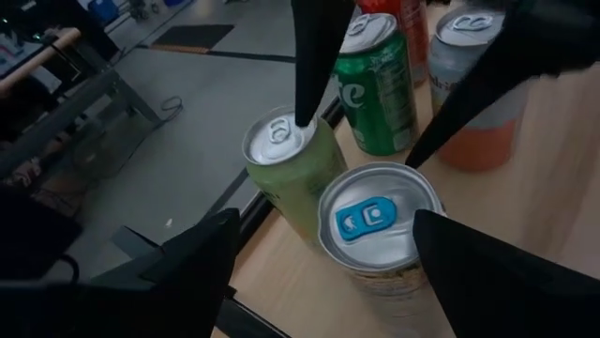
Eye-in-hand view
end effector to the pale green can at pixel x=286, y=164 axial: 8.5 cm
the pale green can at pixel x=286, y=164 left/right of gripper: left
